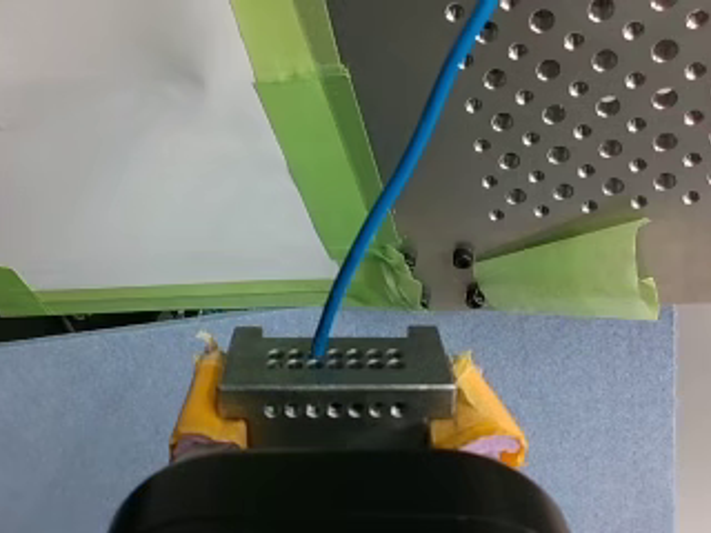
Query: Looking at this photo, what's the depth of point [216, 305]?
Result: 440 millimeters
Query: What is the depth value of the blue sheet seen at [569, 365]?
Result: 424 millimeters
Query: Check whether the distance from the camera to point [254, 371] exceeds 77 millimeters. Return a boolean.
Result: true
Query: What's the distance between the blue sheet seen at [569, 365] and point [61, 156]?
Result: 327 millimeters
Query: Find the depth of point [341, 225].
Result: 355 millimeters
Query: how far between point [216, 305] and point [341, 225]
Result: 129 millimeters
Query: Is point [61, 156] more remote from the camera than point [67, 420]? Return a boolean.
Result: false
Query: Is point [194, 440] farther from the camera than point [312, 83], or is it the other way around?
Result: point [312, 83]
